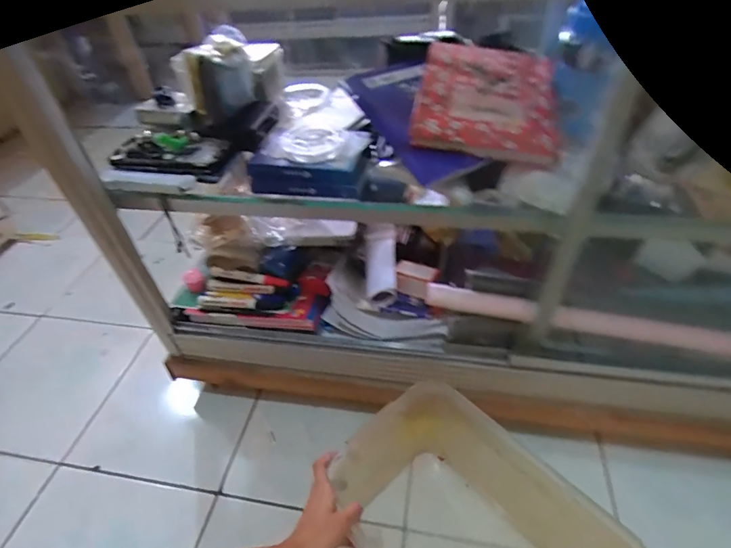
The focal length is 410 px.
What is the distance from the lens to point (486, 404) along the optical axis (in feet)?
2.09

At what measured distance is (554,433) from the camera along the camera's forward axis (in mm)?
655

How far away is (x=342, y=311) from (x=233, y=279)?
200mm

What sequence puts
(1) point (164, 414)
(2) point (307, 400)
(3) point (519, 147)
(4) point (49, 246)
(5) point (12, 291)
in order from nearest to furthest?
1. (3) point (519, 147)
2. (2) point (307, 400)
3. (1) point (164, 414)
4. (5) point (12, 291)
5. (4) point (49, 246)

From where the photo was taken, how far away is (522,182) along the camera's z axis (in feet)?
1.45

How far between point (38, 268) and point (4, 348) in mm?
221

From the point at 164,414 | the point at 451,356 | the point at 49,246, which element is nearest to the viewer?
the point at 451,356

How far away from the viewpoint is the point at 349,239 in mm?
689

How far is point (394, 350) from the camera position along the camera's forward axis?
0.62m

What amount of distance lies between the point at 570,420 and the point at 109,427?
80.9 centimetres

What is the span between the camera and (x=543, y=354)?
1.852 ft

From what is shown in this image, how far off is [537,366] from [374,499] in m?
0.31

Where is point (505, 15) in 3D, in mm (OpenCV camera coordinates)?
(190, -351, 555)

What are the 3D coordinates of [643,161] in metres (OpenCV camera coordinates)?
(0.317, -0.129, 0.466)

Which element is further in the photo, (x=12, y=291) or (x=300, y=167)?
(x=12, y=291)

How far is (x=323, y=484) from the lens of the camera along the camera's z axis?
0.47 m

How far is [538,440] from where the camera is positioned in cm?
65.5

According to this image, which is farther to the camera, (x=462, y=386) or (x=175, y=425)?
(x=175, y=425)

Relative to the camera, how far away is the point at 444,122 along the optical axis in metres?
0.46

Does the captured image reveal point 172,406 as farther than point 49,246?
No

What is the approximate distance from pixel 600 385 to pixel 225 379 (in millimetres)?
597

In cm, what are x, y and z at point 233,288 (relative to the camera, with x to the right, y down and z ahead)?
(-21.9, 2.4, 68.0)

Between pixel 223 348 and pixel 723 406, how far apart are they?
28.43 inches
